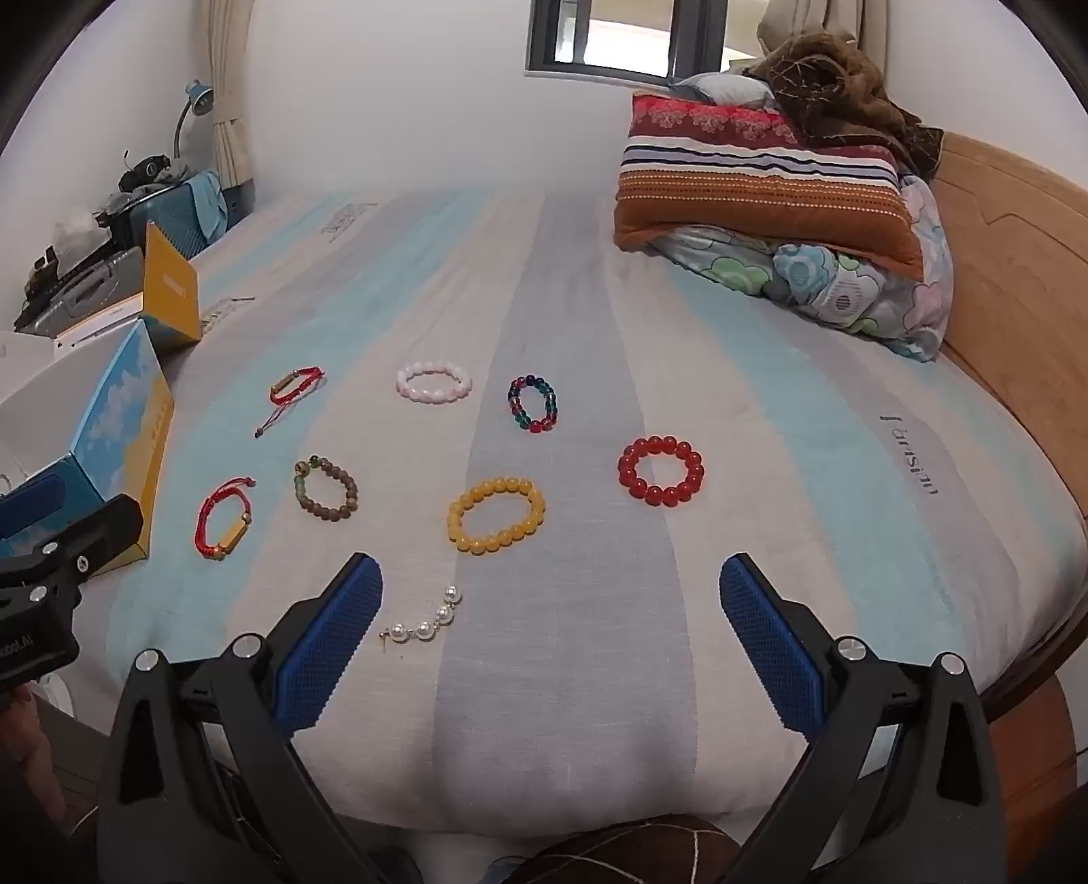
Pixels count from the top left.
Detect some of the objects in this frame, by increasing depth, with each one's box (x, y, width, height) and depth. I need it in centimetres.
1. multicolored bead bracelet: [379, 585, 83, 65]; 21.7 cm
2. red string bracelet: [194, 477, 62, 84]; 23.7 cm
3. yellow bead bracelet: [447, 477, 98, 79]; 27.0 cm
4. brown bead bracelet: [294, 456, 64, 66]; 29.1 cm
5. red bead bracelet: [617, 436, 88, 71]; 31.3 cm
6. red string bracelet: [254, 367, 70, 71]; 36.9 cm
7. white bead bracelet: [396, 362, 77, 42]; 38.5 cm
8. floral pillow: [653, 176, 301, 185]; 59.7 cm
9. striped pillow: [615, 94, 308, 187]; 63.6 cm

